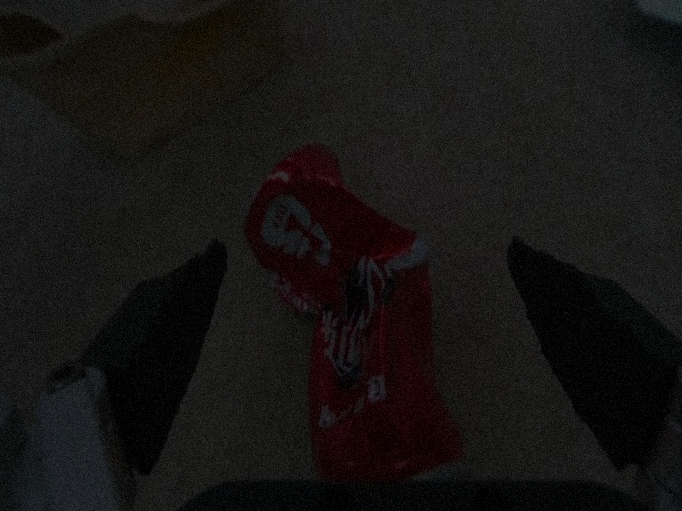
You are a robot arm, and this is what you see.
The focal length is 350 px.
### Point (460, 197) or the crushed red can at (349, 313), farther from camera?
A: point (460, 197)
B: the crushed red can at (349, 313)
A

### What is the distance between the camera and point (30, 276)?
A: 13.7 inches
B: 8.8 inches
B

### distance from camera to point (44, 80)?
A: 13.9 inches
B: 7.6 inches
B

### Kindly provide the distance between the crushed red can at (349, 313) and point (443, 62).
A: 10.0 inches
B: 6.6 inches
B

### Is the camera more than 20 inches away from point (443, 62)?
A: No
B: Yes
A

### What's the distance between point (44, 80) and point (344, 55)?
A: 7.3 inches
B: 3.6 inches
A

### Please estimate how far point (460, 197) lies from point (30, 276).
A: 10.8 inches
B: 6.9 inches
A

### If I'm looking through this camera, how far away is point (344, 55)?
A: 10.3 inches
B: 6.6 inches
A

